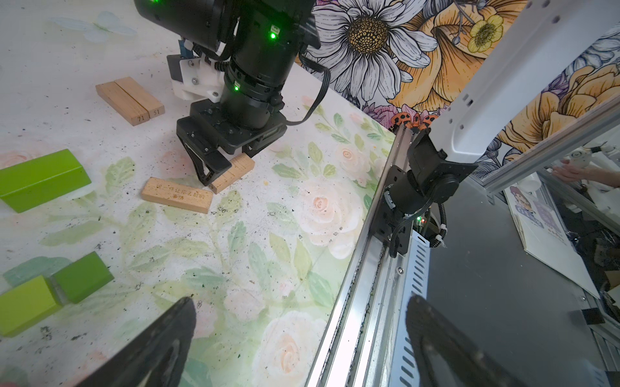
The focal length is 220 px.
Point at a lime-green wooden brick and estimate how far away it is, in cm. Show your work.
Location: (87, 274)
Edges: (73, 262), (93, 292)
Apparent span = √((93 - 73)² + (292 - 262)²) = 36 px
Real span ≈ 3.1 cm
Distance from the camera = focal length · real span / apparent span = 220 · 3.1 / 36 = 18.9 cm
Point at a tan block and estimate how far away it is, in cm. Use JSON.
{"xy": [164, 192], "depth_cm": 26.5}
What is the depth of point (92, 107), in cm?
30.7
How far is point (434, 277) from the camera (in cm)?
36.8
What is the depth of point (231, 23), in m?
0.18
